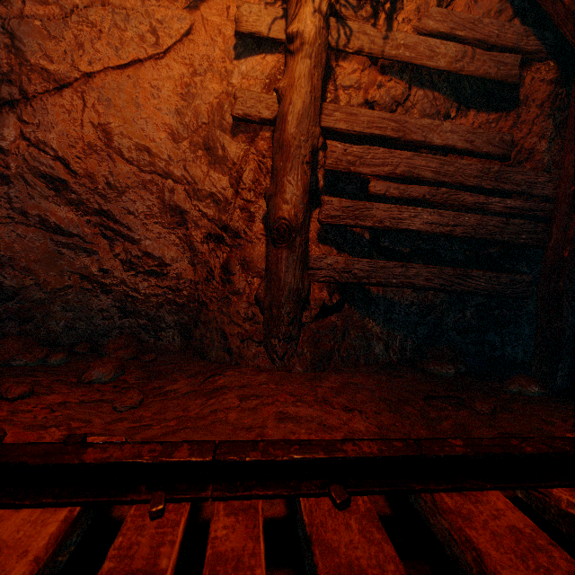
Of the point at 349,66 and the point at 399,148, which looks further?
the point at 399,148

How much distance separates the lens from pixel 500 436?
169 cm

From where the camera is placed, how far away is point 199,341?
273 cm

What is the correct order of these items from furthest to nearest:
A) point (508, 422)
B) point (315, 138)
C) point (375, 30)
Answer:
point (375, 30) → point (315, 138) → point (508, 422)

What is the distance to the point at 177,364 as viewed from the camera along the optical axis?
2.45m

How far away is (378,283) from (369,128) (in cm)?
141

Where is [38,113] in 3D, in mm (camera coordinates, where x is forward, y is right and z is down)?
(2471, -2143, -1494)

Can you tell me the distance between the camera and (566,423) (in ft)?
5.71

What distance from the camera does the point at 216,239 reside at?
276cm

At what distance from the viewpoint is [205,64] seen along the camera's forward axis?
269 centimetres

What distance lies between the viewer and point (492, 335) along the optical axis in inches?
141

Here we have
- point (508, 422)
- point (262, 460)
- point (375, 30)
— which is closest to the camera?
point (262, 460)

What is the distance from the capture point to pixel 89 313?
2809 millimetres

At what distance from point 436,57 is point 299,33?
139 cm

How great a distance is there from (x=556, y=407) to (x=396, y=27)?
330 cm

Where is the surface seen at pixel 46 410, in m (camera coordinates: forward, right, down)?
(1.44, -1.20, 0.61)

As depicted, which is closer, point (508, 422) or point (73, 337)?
point (508, 422)

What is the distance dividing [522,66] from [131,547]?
4.48 meters

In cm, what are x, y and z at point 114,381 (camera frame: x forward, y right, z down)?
(200, -120, 65)

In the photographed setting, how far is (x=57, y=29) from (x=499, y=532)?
13.7 feet

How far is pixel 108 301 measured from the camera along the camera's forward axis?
2.85m

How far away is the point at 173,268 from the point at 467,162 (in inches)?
119

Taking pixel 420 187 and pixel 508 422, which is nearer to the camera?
pixel 508 422
